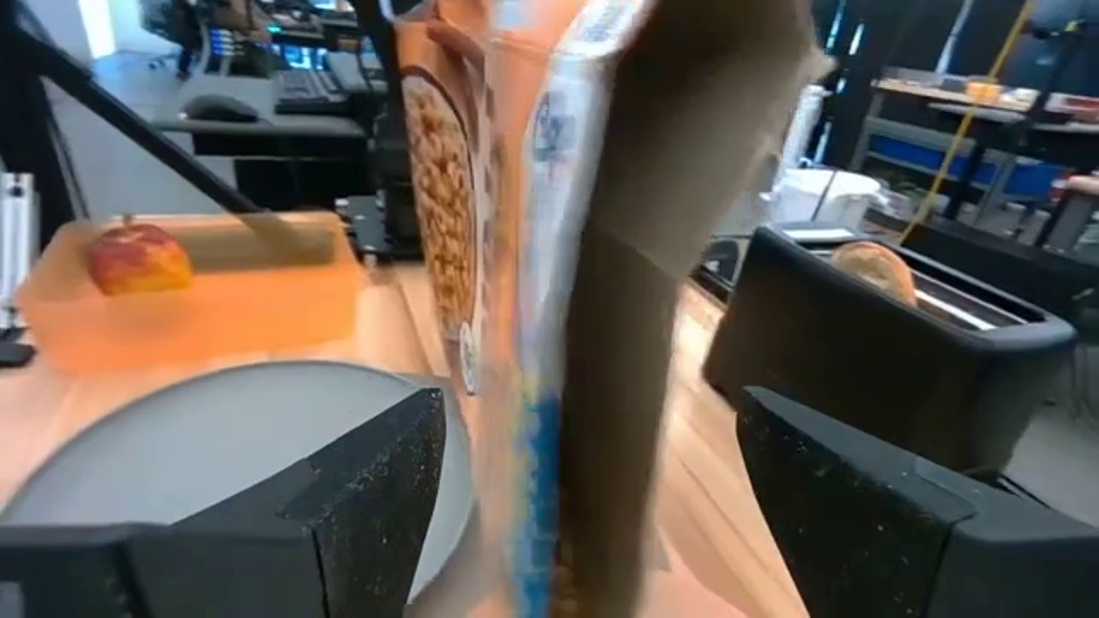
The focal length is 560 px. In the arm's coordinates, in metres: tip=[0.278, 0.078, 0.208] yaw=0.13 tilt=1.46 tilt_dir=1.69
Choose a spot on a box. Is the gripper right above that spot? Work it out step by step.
Box: pixel (596, 109)
Going straight down, the gripper lands at: (567, 595)
Error right in the image: about -0.007 m (measured parallel to the ground, though from here the point appears right of the landing spot)
Error up in the image: about 0.005 m
Image right, in the arm's axes = (cos(yaw), sin(yaw)) = (cos(0.13), sin(0.13)) = (0.992, 0.130)
Image up, in the arm's axes = (-sin(yaw), cos(yaw)) = (-0.130, 0.992)
Move = error right * image right + error up * image up = -0.007 * (0.992, 0.130) + 0.005 * (-0.130, 0.992) = (-0.008, 0.004) m
Goal = tip + move = (0.278, 0.078) + (-0.008, 0.004) = (0.270, 0.082) m
Distance to move = sqrt((-0.008)^2 + 0.004^2) = 0.009 m
Lined up (within 0.02 m)? 0.009 < 0.02, so yes
